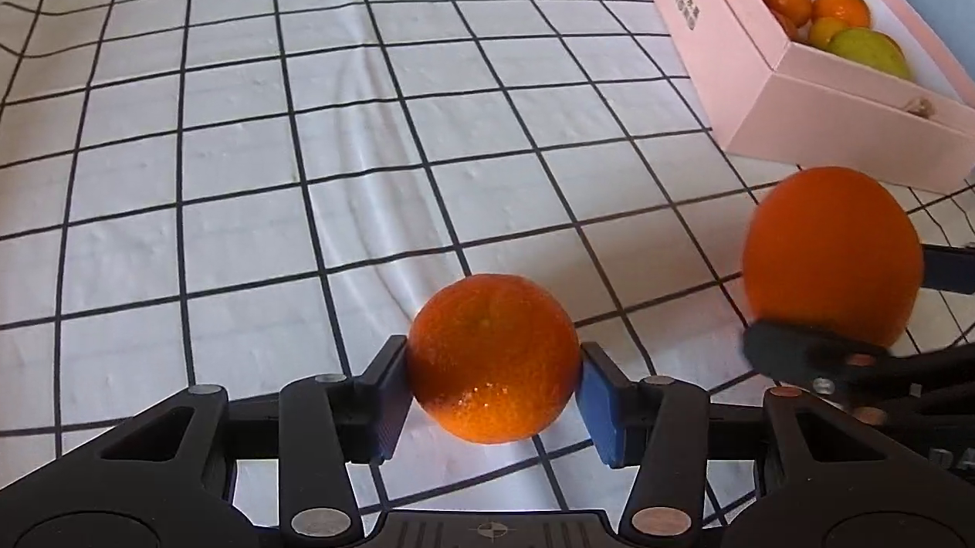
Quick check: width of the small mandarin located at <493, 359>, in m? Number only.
0.041

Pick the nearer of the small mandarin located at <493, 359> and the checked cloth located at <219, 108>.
small mandarin

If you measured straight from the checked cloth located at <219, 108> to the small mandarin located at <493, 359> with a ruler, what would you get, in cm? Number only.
16.7

